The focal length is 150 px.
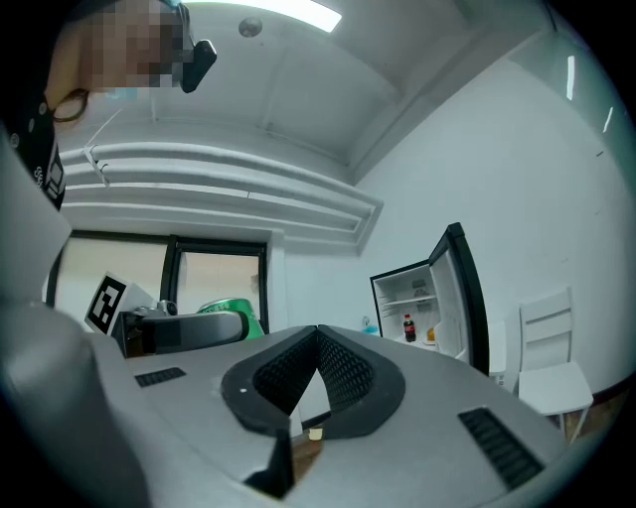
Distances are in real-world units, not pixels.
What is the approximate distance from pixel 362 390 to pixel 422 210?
4.468 feet

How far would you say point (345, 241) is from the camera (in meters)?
1.745

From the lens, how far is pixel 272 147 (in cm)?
161.2

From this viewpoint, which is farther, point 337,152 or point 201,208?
point 337,152

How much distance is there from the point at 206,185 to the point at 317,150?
5.376 ft

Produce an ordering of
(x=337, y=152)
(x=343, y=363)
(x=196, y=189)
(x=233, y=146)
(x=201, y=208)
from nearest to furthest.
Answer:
(x=343, y=363) → (x=196, y=189) → (x=201, y=208) → (x=233, y=146) → (x=337, y=152)

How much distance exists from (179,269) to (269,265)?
87.3 centimetres

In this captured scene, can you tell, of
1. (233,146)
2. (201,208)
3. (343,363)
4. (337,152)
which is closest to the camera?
(343,363)

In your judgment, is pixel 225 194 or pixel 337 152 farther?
pixel 337 152

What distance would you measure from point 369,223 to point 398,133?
106.0 cm

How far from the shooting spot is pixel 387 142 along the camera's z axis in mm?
1377

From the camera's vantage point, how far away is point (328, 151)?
2.043m

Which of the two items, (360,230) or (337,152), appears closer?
(360,230)

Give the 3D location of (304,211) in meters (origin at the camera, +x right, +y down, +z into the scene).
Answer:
(-0.142, -0.436, 1.510)

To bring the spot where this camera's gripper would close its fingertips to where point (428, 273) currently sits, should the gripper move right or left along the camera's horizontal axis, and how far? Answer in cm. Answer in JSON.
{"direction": "right", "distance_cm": 65.7}

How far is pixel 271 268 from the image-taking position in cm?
120.8

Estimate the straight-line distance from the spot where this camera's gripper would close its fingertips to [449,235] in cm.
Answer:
32.2

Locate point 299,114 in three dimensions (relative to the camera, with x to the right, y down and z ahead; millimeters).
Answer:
(-240, -1789, 1503)

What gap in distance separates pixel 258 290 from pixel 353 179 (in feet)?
6.041

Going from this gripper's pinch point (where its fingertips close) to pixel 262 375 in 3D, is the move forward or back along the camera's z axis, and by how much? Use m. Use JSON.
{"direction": "back", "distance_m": 0.051}

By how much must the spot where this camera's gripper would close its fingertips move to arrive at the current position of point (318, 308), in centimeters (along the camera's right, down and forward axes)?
(0.8, 43.5, 119.6)

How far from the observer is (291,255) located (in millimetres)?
1385

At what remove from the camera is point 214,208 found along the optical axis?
1194mm

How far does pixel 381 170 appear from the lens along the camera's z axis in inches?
57.29

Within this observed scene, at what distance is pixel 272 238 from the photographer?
1.278 meters

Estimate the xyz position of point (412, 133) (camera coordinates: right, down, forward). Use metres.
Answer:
(0.911, -1.165, 1.070)

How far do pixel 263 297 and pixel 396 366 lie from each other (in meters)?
1.429
